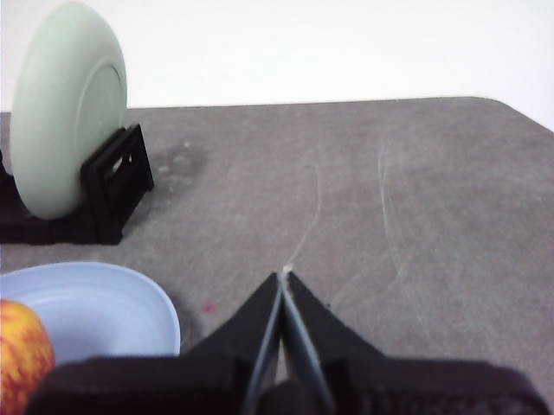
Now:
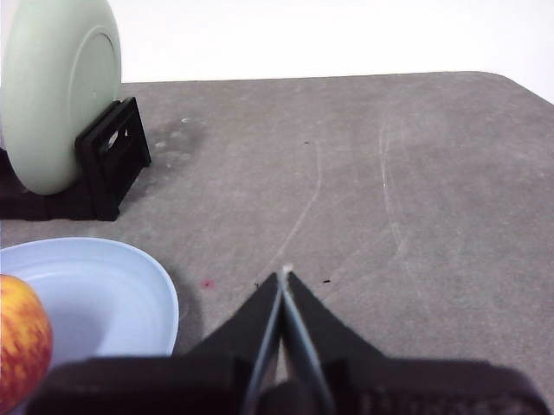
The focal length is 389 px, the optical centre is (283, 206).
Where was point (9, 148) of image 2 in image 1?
[16, 174]
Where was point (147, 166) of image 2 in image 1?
[150, 190]
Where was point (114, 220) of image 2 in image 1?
[117, 244]
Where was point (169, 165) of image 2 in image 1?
[171, 189]
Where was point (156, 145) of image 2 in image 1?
[159, 170]
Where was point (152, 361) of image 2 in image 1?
on the gripper
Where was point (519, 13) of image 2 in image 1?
[513, 40]
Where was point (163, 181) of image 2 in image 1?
[165, 206]
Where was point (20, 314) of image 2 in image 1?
[25, 340]
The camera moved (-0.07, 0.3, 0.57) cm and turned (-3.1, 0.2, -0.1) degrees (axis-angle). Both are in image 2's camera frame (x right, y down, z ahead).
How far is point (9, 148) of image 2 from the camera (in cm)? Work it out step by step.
Same point in image 1: (16, 174)
Lens distortion: small
Corrected for the turn = (16, 174) rotated by (3.1, -0.2, 0.1) degrees = (12, 152)
Parallax in y = 152 - 148 = 4 px, too small to triangulate
Depth ~ 27.7 cm
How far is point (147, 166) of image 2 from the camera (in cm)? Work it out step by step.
Same point in image 1: (150, 190)
Lens distortion: small
Corrected for the turn = (150, 190) rotated by (3.1, -0.2, 0.1) degrees = (148, 169)
Parallax in y = 169 - 166 = 3 px, too small to triangulate
Depth ~ 44.4 cm
